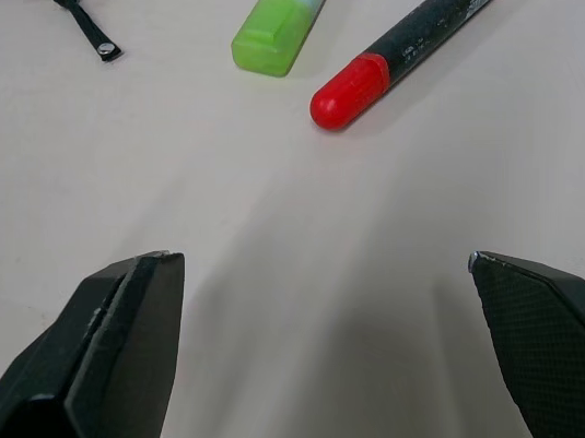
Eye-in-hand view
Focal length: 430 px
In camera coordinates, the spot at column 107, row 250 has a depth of 14.7cm.
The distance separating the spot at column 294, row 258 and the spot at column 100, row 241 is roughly 6.9cm.
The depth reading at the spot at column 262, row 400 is 11.9cm.
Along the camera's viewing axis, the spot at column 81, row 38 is 21.0cm out.
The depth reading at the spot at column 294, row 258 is 14.2cm.
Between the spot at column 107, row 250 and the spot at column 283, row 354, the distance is 7.1cm.
